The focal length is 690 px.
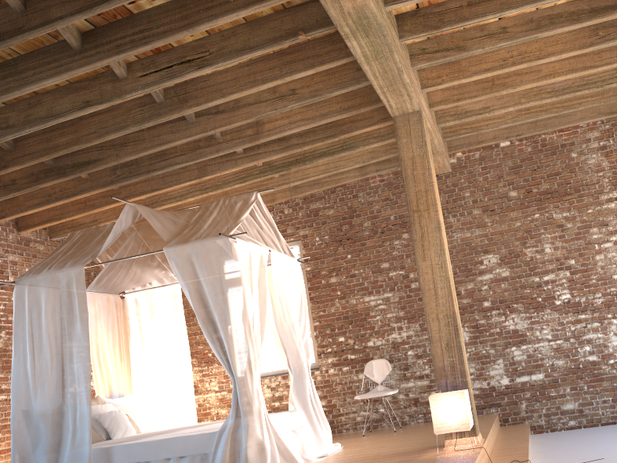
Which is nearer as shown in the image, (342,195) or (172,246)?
(172,246)

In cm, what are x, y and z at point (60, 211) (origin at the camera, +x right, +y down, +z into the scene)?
(-301, -23, 862)

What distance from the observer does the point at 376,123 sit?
297 inches

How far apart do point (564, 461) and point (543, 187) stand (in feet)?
12.1

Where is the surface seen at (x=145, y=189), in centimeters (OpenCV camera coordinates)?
(-191, -49, 830)

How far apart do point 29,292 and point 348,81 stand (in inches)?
138

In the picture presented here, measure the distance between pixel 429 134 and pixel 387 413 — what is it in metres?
3.69

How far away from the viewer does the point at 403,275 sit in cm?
902

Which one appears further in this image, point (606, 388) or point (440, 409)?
point (606, 388)

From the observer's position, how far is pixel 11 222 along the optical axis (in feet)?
28.5

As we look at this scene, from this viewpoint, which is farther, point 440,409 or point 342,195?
point 342,195

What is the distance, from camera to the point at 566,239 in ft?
27.7

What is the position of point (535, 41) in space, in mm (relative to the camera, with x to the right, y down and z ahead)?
(2135, -1785, 6554)

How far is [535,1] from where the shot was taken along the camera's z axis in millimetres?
5423

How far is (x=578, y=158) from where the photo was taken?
8.56 meters

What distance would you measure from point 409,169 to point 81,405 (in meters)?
3.65

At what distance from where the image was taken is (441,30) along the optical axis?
564 centimetres

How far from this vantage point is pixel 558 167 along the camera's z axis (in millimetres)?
8620

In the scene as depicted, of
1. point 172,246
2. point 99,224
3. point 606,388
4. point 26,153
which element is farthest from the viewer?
point 99,224

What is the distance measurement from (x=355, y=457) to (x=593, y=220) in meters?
4.30

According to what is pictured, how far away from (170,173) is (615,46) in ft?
16.4

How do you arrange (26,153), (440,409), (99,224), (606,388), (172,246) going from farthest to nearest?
(99,224)
(606,388)
(26,153)
(172,246)
(440,409)

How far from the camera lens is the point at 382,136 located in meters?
8.11
